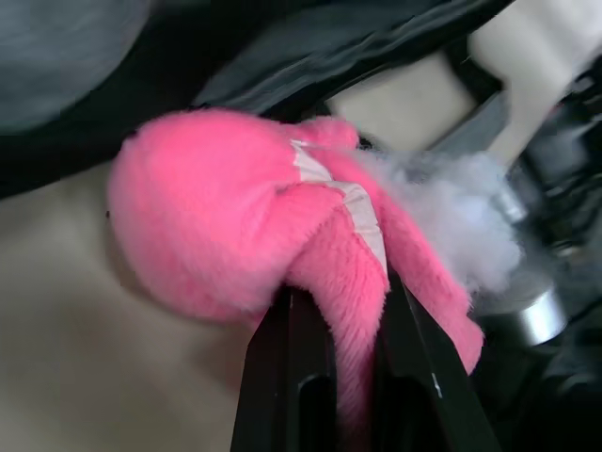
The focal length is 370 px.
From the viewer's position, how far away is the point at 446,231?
10.1 centimetres

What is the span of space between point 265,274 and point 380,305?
0.85 inches

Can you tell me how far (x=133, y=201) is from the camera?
76 millimetres

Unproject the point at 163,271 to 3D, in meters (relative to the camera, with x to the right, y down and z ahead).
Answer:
(-0.028, 0.010, 0.075)

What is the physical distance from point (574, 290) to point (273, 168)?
6.99 inches

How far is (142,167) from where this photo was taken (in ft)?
0.244

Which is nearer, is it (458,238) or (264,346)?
(264,346)

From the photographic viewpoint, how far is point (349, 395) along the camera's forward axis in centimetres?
6.2

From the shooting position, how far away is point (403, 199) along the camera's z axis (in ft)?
0.336

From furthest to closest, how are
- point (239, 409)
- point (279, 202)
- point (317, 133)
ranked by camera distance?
point (317, 133)
point (279, 202)
point (239, 409)

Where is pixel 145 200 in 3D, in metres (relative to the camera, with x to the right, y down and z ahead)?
(-0.032, -0.005, 0.074)

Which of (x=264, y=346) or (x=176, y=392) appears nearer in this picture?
(x=264, y=346)

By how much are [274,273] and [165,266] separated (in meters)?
0.023

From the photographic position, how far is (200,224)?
7.0 centimetres

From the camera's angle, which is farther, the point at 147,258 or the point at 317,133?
the point at 317,133

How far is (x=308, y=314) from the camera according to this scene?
0.065m

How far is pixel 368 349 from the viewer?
63 mm

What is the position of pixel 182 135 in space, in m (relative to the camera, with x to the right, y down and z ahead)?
(-0.025, -0.019, 0.078)

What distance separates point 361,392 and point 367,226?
0.030 m

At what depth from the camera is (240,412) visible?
54 mm

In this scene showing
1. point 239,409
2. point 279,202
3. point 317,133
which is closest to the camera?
point 239,409

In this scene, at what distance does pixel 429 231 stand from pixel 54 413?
10.9 centimetres

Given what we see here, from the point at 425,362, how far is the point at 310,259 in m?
0.025
